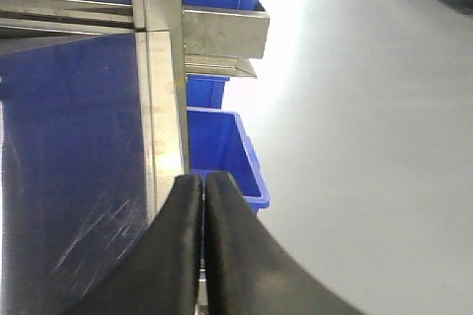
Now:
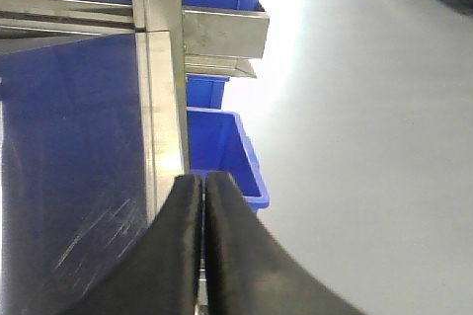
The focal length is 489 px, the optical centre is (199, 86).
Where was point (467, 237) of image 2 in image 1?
[468, 237]
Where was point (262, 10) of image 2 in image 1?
[262, 9]
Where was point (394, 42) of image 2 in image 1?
[394, 42]
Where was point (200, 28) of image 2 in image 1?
[201, 27]
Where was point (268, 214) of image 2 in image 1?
[268, 214]
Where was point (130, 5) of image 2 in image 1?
[130, 5]
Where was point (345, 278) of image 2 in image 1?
[345, 278]
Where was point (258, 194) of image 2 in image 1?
[258, 194]
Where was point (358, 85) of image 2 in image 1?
[359, 85]
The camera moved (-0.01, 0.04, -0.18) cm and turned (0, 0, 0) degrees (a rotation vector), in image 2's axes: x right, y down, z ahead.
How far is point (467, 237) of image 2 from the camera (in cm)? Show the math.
Match in image 1: (468, 237)
Lens distortion: small
Without the rotation = (468, 237) rotated by (0, 0, 0) degrees = (468, 237)
Shift in x = 468 - 467 = 1 px, too small to triangulate
Depth by eye: about 134.9 cm
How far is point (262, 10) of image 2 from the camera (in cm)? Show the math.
Match in image 1: (262, 9)
Lens distortion: small
Without the rotation = (262, 9) rotated by (0, 0, 0) degrees = (262, 9)
Shift in y = 9 - 10 = -1 px, too small to triangulate
Depth by eye: about 74.5 cm
